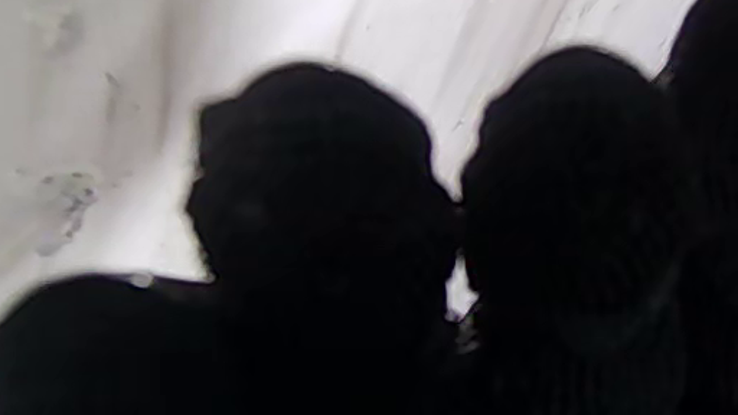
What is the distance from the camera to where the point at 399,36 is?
21.0 cm

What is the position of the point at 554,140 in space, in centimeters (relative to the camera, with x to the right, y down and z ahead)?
(1.9, -0.7, 7.8)

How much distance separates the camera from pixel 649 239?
75mm

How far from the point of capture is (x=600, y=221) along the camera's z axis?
75 mm

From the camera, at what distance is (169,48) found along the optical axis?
15.3 centimetres

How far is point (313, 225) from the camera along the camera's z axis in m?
0.081

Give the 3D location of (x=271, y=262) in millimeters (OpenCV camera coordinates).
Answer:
(-9, 6, 82)

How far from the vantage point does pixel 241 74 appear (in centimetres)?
17.4

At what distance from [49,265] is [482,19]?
13.7 cm

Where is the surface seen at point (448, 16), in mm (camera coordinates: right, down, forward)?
(24, -54, 223)

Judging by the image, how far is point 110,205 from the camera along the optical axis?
0.568 feet

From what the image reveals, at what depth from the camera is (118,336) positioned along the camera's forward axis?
0.261ft

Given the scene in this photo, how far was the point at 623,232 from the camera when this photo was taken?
0.075 metres

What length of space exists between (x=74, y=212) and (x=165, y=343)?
95 millimetres
